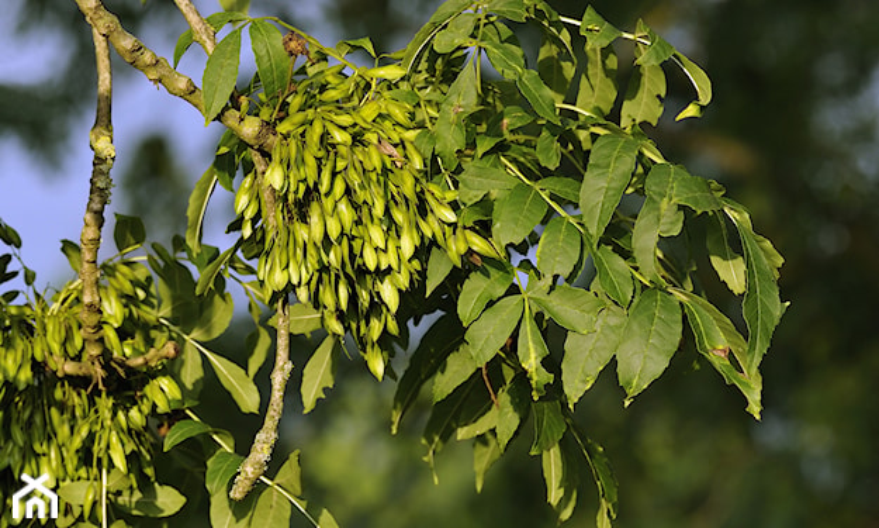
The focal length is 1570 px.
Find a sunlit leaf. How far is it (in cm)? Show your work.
Pixel: (647, 341)
Opposite edges: (626, 404), (664, 293)
Size in pixels = √((664 − 626)² + (404 − 293)²) = 117 px
Real size ≈ 6.1 cm
Depth = focal length × real size ÷ size in pixels = 1570 × 6.1 ÷ 117 = 81.9 cm
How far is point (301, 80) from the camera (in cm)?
88.7
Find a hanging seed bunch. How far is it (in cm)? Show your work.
Pixel: (350, 206)
Opposite edges: (336, 65), (379, 378)
Size in pixels = √((379 − 336)² + (378 − 65)²) = 316 px
Real size ≈ 16.6 cm
Depth = focal length × real size ÷ size in pixels = 1570 × 16.6 ÷ 316 = 82.5 cm
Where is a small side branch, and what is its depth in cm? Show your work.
Pixel: (96, 210)
Opposite edges: (99, 385), (104, 38)
Size in pixels = √((104 − 99)² + (385 − 38)²) = 347 px
Real size ≈ 20.4 cm
Depth = focal length × real size ÷ size in pixels = 1570 × 20.4 ÷ 347 = 92.3 cm
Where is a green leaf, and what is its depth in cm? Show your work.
Pixel: (757, 292)
Opposite edges: (741, 209), (755, 371)
Size in pixels = √((755 − 741)² + (371 − 209)²) = 163 px
Real size ≈ 8.6 cm
Depth = focal length × real size ÷ size in pixels = 1570 × 8.6 ÷ 163 = 82.8 cm
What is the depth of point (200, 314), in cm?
104.3
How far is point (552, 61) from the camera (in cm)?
99.8
